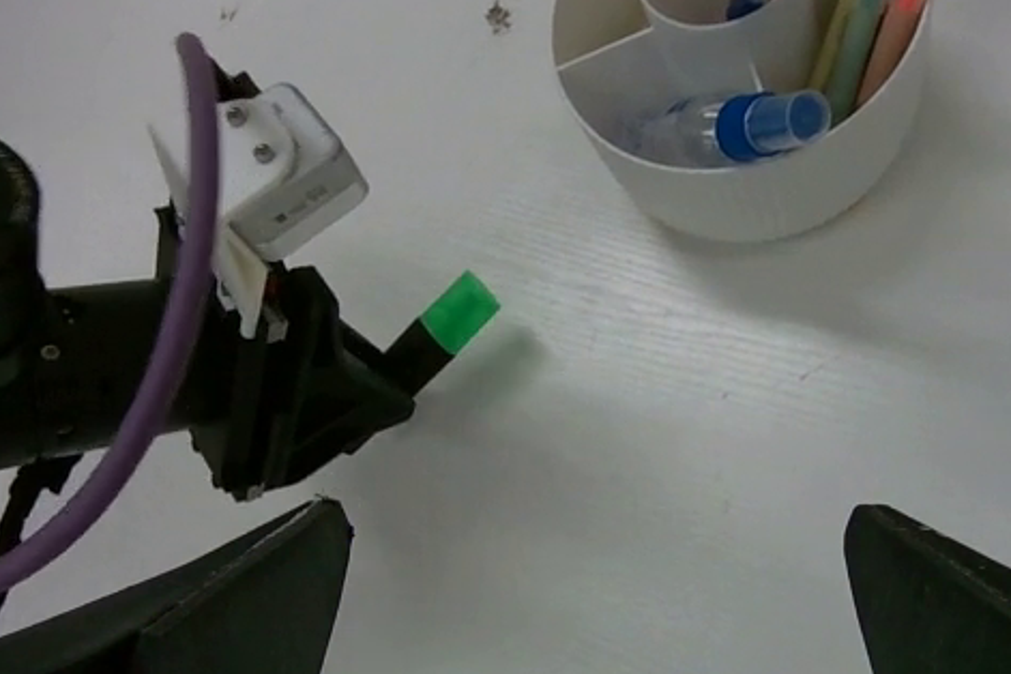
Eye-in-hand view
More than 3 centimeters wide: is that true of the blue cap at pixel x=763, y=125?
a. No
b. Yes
a
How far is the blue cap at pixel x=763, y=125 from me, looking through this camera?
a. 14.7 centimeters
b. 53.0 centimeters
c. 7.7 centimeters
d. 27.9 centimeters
d
